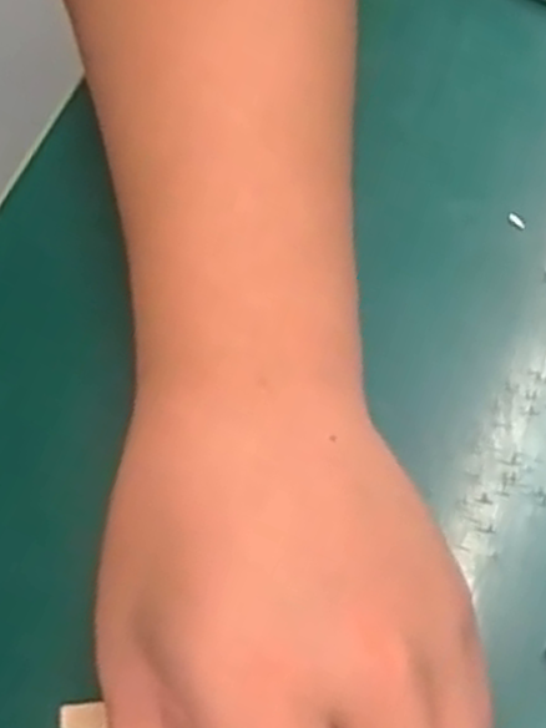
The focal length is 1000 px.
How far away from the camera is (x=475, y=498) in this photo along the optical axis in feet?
0.927

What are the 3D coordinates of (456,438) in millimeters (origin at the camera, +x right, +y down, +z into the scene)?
(54, 22, 289)

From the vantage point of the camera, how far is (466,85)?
33.0 cm

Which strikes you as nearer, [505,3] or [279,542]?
[279,542]

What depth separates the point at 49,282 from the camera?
0.315m

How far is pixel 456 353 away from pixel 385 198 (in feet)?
0.193

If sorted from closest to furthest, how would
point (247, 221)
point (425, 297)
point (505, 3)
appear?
point (247, 221) < point (425, 297) < point (505, 3)

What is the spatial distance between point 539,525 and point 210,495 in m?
0.104

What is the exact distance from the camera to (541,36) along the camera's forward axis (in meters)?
0.337

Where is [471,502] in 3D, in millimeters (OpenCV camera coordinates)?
(57, 40, 282)

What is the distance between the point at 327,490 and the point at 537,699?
88mm

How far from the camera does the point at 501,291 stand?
0.306m

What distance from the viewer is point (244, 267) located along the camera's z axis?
25.7 cm

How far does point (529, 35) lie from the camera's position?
0.337m

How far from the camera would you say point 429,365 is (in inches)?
11.76

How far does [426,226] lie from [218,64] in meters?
0.086

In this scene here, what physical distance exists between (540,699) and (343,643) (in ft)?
0.281

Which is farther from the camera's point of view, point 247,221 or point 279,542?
point 247,221

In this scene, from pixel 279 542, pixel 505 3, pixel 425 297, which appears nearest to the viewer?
pixel 279 542

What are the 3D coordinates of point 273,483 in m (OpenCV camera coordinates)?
(0.001, 0.027, 0.229)

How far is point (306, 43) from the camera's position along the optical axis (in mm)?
285

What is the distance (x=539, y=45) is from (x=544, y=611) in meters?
0.191
